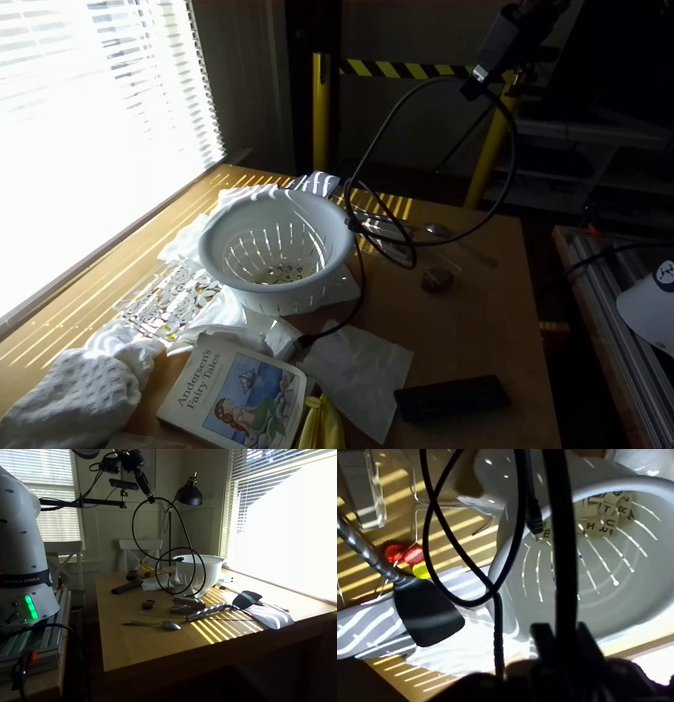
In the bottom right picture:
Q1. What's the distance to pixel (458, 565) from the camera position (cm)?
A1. 66.5cm

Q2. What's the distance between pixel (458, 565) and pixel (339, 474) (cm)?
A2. 21.8cm

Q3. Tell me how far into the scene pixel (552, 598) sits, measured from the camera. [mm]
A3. 622mm

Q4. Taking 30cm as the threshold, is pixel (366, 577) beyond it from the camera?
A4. yes

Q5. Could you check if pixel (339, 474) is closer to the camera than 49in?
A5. yes

